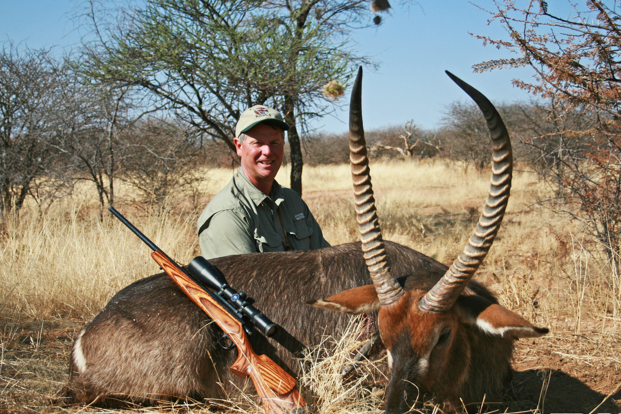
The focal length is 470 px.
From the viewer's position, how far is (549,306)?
5.05 meters

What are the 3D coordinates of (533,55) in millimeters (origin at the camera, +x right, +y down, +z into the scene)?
(2208, -1498, 4643)

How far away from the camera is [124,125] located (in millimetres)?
9948

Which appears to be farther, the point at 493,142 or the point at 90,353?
the point at 90,353

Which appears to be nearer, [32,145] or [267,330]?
[267,330]

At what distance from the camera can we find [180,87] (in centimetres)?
947

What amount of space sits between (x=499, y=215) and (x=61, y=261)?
18.1ft

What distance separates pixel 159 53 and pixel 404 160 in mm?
30195

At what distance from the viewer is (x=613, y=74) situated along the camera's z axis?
4.42m

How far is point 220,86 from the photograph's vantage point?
917cm

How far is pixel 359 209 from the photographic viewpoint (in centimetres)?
273

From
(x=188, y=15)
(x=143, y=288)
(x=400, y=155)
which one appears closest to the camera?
(x=143, y=288)

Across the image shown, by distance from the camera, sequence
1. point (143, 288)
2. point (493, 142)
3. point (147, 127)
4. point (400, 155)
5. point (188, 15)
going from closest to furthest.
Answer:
point (493, 142) < point (143, 288) < point (188, 15) < point (147, 127) < point (400, 155)

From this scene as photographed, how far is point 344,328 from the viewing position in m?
3.33

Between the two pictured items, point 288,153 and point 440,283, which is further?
point 288,153

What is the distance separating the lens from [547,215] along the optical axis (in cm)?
966

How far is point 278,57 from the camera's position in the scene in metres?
9.11

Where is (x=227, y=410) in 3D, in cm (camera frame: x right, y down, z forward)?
(-58, 142, 325)

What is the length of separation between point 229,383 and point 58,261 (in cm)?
389

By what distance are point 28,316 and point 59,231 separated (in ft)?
7.92

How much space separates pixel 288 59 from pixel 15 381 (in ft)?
24.7

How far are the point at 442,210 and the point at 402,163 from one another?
2011 centimetres

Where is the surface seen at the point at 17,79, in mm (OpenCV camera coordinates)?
(-6138, -2668, 10013)
